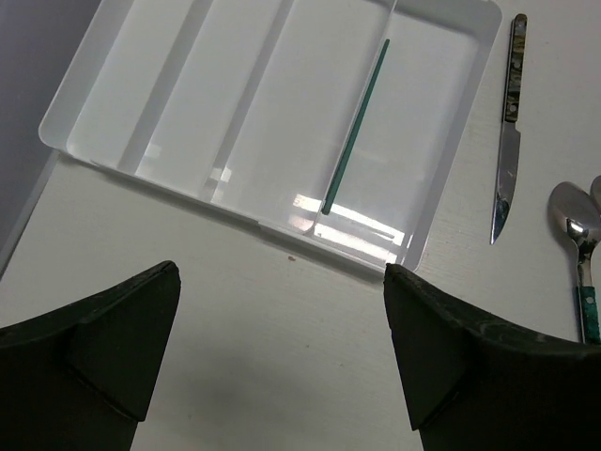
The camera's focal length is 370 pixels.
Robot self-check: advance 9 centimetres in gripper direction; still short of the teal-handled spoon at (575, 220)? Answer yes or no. yes
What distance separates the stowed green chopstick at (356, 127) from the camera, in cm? ~35.5 centimetres
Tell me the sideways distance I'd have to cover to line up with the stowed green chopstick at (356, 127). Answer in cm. right: 6.5 centimetres
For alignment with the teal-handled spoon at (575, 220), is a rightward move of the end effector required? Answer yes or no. yes
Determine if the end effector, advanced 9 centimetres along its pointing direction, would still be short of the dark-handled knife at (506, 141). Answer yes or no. yes
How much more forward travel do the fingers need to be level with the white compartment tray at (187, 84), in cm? ~26.0 centimetres
